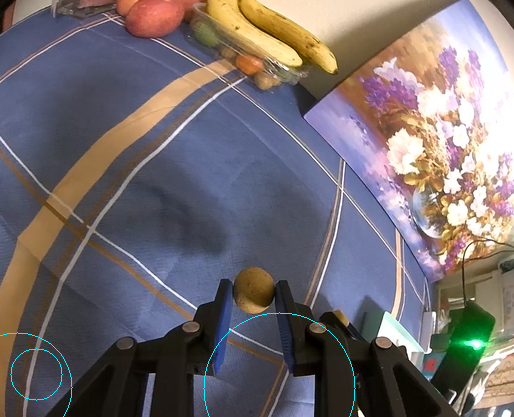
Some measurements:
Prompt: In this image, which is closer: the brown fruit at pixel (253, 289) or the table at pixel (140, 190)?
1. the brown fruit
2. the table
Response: 1.

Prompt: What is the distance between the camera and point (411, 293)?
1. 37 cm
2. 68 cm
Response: 1.

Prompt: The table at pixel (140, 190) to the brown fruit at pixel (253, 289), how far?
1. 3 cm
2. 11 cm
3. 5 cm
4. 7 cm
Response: 2.

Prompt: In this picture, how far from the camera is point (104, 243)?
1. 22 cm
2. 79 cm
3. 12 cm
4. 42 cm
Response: 3.

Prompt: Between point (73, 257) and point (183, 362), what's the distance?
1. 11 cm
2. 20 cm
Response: 1.

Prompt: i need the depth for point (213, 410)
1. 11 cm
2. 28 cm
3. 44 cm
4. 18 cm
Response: 1.

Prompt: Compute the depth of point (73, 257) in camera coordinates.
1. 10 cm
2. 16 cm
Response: 1.

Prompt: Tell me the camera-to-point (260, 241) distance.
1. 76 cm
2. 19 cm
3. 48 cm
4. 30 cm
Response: 2.

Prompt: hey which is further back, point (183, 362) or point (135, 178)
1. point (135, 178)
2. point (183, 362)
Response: 1.

